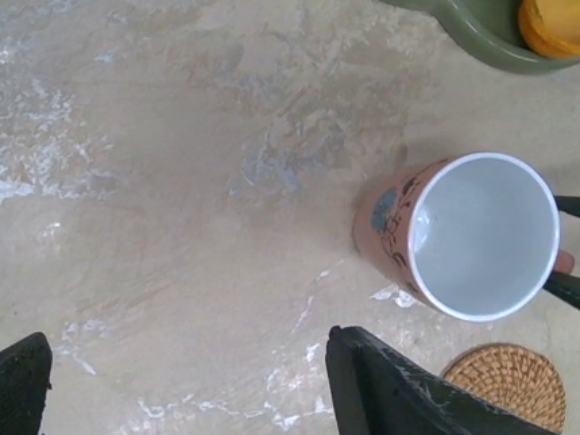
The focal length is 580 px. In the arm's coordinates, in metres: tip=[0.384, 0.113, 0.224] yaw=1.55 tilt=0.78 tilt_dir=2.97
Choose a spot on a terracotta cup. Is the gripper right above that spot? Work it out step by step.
Terracotta cup: pixel (456, 220)
Going straight down, the gripper lands at: (161, 263)
Gap right in the picture: about 0.171 m
Gap up in the picture: about 0.028 m
Picture right, in the arm's axes = (cos(yaw), sin(yaw)) = (cos(1.55), sin(1.55)) = (0.021, 1.000)
Picture up, in the arm's axes = (-sin(yaw), cos(yaw)) = (-1.000, 0.021)
Move = gap right * picture right + gap up * picture up = 0.171 * (0.021, 1.000) + 0.028 * (-1.000, 0.021) = (-0.024, 0.172) m
Target = tip + move = (0.384, 0.113) + (-0.024, 0.172) = (0.360, 0.285) m
Distance to move = sqrt((-0.024)^2 + 0.172^2) = 0.174 m
Lined up (within 0.02 m)? 0.174 >= 0.02, so no
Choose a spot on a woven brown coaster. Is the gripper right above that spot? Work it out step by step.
Woven brown coaster: pixel (503, 373)
Going straight down, the gripper lands at: (161, 263)
Gap right in the picture: about 0.235 m
Gap up in the picture: about -0.077 m
Picture right, in the arm's axes = (cos(yaw), sin(yaw)) = (cos(1.55), sin(1.55)) = (0.021, 1.000)
Picture up, in the arm's axes = (-sin(yaw), cos(yaw)) = (-1.000, 0.021)
Move = gap right * picture right + gap up * picture up = 0.235 * (0.021, 1.000) + (-0.077) * (-1.000, 0.021) = (0.082, 0.233) m
Target = tip + move = (0.384, 0.113) + (0.082, 0.233) = (0.466, 0.346) m
Distance to move = sqrt(0.082^2 + 0.233^2) = 0.247 m
Lined up (within 0.02 m)? 0.247 >= 0.02, so no
